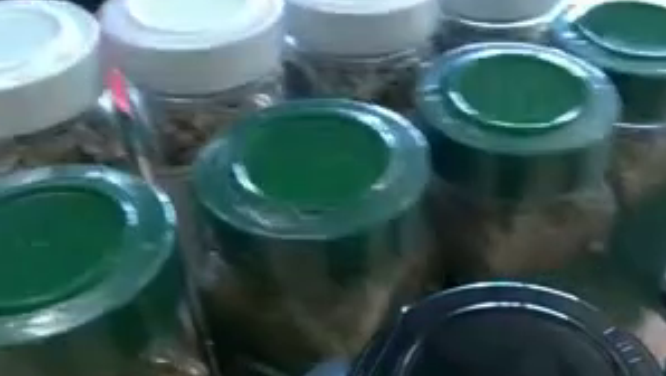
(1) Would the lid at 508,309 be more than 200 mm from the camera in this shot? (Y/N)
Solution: N
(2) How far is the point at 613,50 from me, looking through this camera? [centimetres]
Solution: 17 cm.
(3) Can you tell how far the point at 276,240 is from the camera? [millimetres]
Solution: Roughly 129 mm from the viewpoint.
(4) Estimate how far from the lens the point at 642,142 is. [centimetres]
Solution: About 17 cm.
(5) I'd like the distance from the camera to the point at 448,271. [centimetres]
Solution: Estimated at 17 cm.
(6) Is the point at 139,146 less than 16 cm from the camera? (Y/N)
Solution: N
